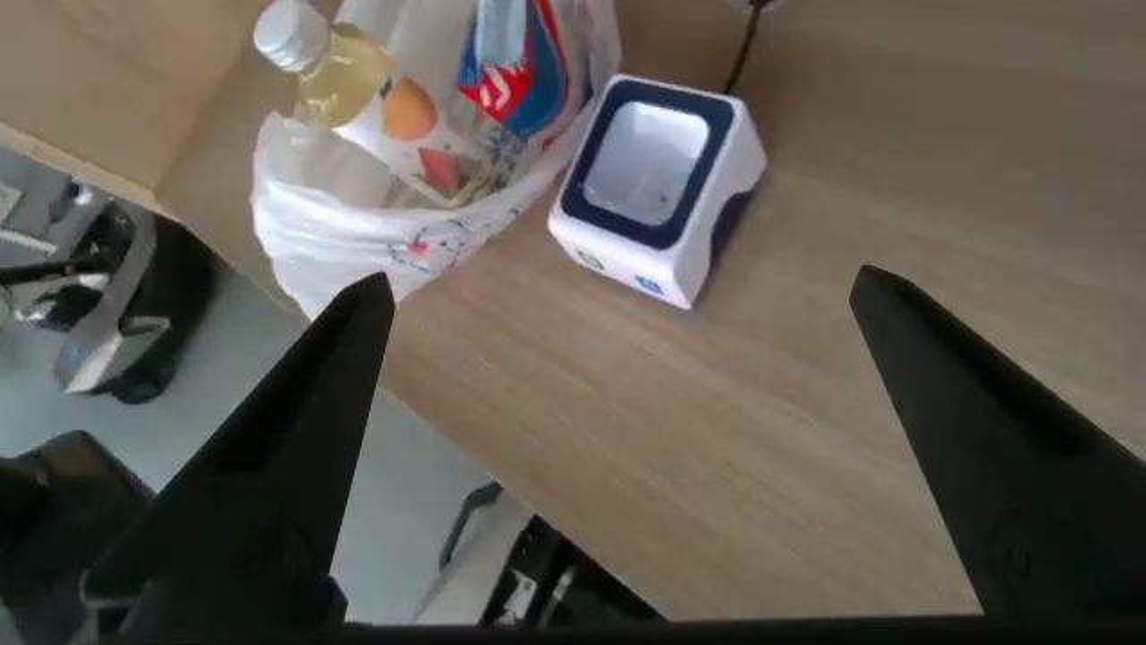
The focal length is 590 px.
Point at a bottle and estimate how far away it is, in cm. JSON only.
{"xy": [367, 101], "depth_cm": 36.7}
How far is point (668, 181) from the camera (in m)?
0.334
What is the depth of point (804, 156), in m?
0.369
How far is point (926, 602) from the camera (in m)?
0.278
